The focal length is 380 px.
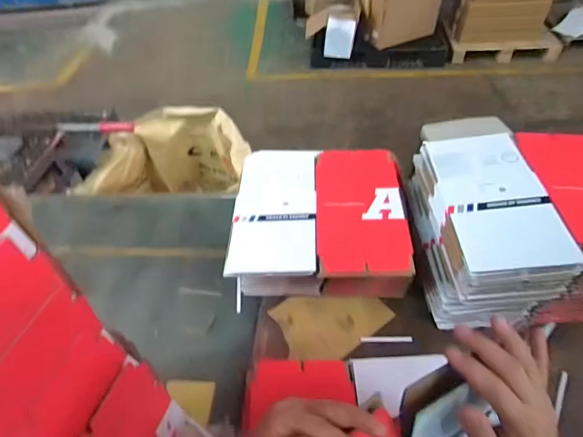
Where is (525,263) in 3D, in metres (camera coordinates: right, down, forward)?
(0.413, 0.079, 0.690)

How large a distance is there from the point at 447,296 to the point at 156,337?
564mm

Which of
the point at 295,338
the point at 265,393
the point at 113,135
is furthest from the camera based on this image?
the point at 113,135

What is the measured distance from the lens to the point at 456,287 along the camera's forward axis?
0.69 metres

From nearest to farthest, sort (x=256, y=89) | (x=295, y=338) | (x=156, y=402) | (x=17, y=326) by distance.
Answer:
(x=17, y=326)
(x=156, y=402)
(x=295, y=338)
(x=256, y=89)

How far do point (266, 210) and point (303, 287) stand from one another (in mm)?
178

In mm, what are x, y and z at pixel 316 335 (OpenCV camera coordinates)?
(48, 229, 750)

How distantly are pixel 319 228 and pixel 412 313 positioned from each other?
33.3cm

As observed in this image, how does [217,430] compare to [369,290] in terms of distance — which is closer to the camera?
[217,430]

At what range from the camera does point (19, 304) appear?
0.831ft

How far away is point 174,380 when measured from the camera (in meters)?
0.70

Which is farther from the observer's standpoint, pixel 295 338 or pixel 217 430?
pixel 295 338

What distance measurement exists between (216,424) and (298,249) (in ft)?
1.08

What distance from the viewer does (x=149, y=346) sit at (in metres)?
0.75

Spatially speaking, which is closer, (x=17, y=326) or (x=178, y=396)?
(x=17, y=326)

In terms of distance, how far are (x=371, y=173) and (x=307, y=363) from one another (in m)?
0.41

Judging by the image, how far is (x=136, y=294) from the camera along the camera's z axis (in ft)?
2.72

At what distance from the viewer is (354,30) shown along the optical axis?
2.65m

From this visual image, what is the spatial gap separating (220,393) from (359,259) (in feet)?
1.15

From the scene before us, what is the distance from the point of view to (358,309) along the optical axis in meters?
0.78

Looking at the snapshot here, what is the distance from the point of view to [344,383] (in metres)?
0.64

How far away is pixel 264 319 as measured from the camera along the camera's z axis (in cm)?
76.8

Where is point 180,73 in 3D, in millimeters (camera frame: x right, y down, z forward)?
(-751, -980, 2569)
